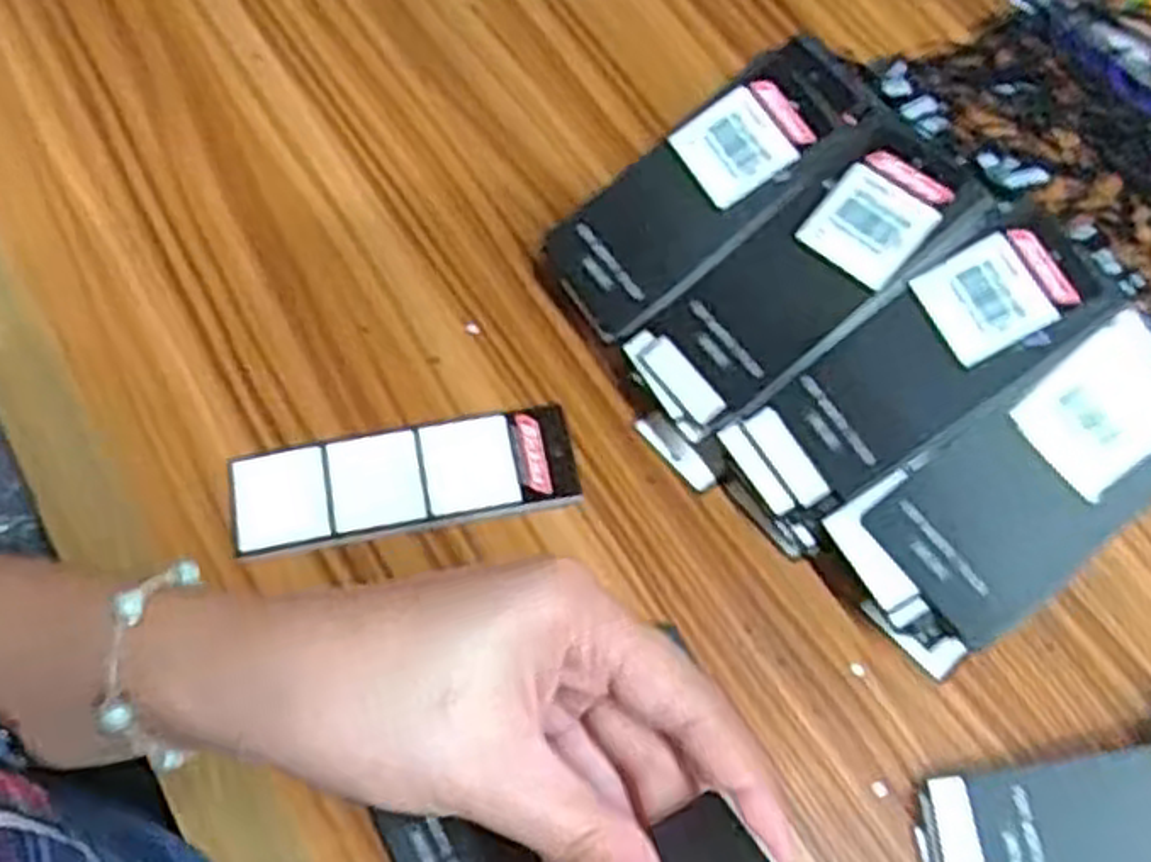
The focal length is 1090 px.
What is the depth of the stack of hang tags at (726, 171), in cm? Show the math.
Endpoints: (565, 301), (846, 70)
True size ≈ 13.2 cm
Size in pixels = √((846 - 565)² + (301 - 70)²) = 364 px
Depth = focal length · true size / size in pixels = 1090 · 13.2 / 364 = 39.5 cm
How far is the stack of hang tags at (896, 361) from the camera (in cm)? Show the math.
Endpoints: (743, 511), (1077, 247)
True size ≈ 14.2 cm
Size in pixels = √((1077 - 743)² + (511 - 247)²) = 426 px
Depth = focal length · true size / size in pixels = 1090 · 14.2 / 426 = 36.3 cm
